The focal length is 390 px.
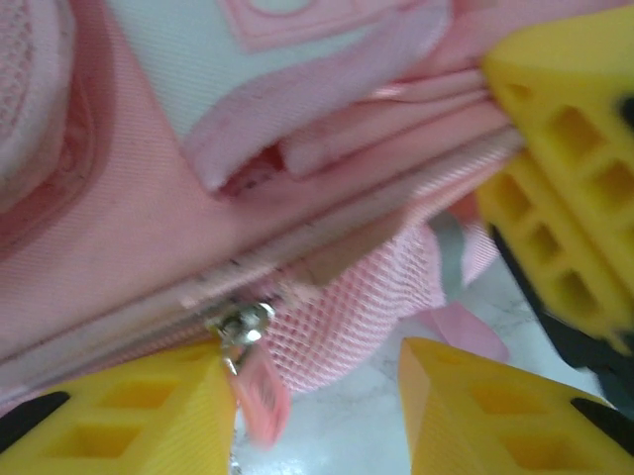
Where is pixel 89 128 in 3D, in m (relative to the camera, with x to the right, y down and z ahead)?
(-0.049, -0.023, 0.083)

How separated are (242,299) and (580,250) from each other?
0.228 ft

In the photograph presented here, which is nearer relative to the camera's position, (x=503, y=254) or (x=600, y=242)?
(x=600, y=242)

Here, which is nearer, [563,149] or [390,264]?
[563,149]

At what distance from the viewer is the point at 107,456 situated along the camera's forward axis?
0.061 m

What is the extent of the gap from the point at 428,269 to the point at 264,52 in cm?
8.9

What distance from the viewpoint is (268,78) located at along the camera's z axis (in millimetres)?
77

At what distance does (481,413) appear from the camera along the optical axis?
0.200ft

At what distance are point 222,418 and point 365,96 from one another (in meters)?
0.073

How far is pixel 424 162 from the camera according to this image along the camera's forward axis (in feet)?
0.272

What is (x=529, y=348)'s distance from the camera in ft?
0.965

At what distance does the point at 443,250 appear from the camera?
0.434ft

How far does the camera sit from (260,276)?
82 millimetres

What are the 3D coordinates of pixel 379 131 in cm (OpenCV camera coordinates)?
(1.3, -2.2, 8.1)

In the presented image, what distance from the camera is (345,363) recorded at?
0.121 metres

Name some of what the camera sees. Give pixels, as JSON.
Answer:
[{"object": "pink mesh pocket", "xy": [347, 317]}]

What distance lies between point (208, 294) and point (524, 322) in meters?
0.286
